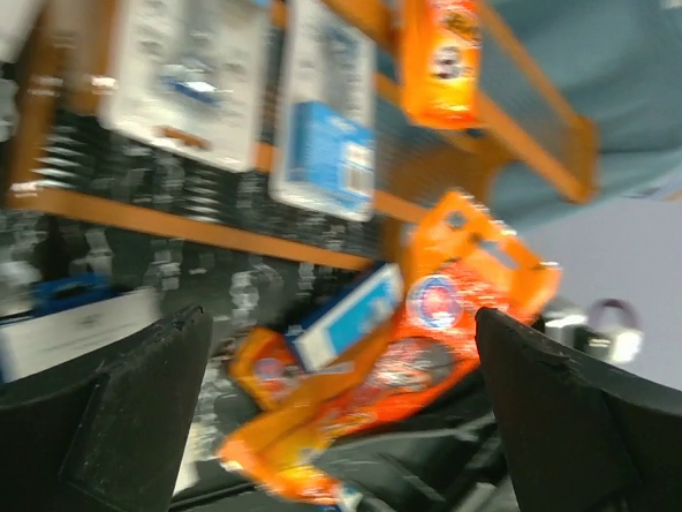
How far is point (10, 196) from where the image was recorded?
0.34 m

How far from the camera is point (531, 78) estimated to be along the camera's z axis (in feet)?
1.42

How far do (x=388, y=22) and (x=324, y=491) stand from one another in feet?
0.83

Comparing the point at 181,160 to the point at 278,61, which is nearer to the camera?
the point at 278,61

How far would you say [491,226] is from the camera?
201 mm

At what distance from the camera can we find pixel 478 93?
32.6cm

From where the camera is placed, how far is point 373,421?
0.758 feet

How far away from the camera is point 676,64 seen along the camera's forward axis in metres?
0.46

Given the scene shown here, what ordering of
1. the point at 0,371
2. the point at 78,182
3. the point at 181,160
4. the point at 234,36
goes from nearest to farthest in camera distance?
1. the point at 234,36
2. the point at 0,371
3. the point at 78,182
4. the point at 181,160

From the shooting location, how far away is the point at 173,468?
0.12 meters

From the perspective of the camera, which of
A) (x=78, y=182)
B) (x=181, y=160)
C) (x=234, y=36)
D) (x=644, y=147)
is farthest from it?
(x=644, y=147)

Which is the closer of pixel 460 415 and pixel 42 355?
pixel 460 415

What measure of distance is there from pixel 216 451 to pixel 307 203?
29.4 centimetres

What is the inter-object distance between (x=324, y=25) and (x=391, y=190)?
6.40 inches

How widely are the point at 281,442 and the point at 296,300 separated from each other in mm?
351

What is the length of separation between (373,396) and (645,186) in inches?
18.31

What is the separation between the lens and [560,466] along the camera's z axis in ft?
0.30

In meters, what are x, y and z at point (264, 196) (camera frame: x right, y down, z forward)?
(-0.092, -0.071, 0.543)

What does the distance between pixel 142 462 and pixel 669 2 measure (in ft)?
1.94

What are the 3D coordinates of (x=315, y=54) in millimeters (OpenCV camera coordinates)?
(-22, -170, 380)

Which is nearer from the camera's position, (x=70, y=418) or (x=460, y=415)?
(x=70, y=418)

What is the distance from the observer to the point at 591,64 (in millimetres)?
505

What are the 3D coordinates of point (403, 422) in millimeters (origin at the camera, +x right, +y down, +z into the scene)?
(34, 90, 241)
